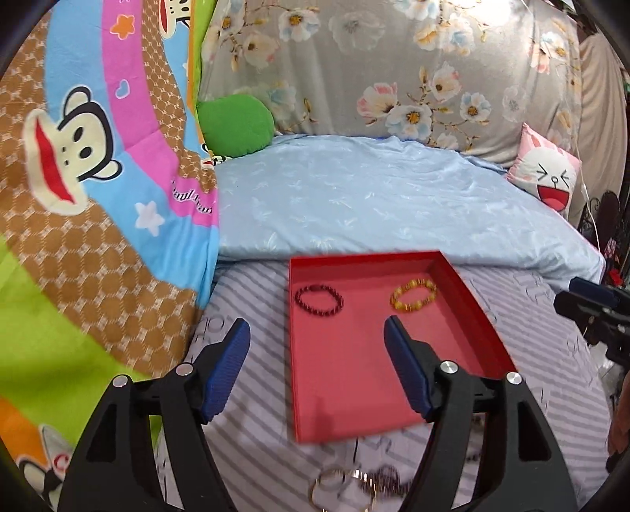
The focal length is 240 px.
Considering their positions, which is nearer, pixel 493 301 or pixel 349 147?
pixel 493 301

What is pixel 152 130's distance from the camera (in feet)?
1.198

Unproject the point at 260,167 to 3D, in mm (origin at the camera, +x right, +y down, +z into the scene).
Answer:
(-166, -268, 692)

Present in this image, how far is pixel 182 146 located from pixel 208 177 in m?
0.104

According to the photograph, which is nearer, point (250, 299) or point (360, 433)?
point (360, 433)

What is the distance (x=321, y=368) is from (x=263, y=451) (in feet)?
0.381

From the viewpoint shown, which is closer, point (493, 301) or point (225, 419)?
point (225, 419)

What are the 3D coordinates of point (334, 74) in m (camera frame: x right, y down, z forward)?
(0.078, -0.738, 0.781)

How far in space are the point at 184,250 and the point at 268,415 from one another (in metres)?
0.281

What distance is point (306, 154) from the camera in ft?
2.632

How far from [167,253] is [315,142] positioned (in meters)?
0.780

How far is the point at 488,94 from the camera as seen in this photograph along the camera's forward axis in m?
0.704

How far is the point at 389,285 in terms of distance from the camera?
1.177 feet

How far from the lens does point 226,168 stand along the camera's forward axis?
0.697 metres

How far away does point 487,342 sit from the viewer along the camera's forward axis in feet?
0.757

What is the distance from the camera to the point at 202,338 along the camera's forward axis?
10.98 inches

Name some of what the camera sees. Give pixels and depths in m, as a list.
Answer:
- striped bedsheet (252, 299): 0.336 m

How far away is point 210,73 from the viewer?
0.672 metres
